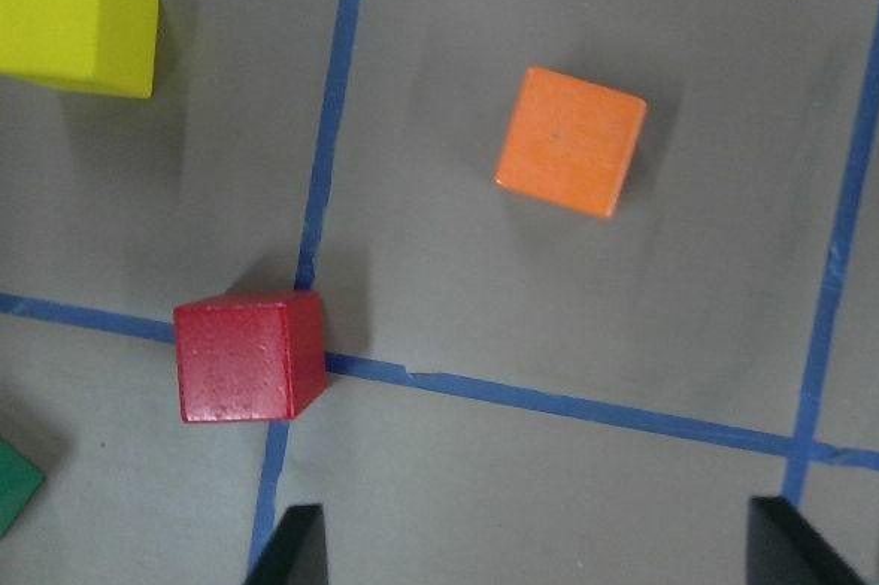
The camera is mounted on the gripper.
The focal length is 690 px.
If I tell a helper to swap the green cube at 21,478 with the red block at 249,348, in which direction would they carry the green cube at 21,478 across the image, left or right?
right

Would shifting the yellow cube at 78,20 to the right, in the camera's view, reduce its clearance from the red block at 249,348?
yes

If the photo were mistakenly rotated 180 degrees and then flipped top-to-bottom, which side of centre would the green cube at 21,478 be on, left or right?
right

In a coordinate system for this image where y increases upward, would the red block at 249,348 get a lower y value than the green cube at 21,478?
no

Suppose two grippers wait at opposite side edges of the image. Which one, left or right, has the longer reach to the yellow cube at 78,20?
right

